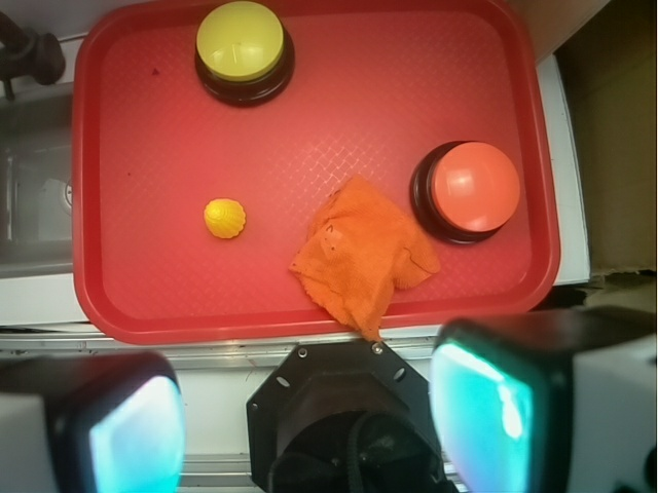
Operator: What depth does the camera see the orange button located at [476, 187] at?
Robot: 25.2 cm
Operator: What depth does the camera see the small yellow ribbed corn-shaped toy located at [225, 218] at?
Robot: 26.6 cm
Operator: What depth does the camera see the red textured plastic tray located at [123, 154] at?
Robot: 29.4 cm
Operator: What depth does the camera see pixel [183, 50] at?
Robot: 30.1 cm
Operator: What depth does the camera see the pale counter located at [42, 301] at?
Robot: 29.0 cm
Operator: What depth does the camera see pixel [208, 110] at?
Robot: 29.7 cm
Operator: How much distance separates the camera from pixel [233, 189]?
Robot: 29.2 cm
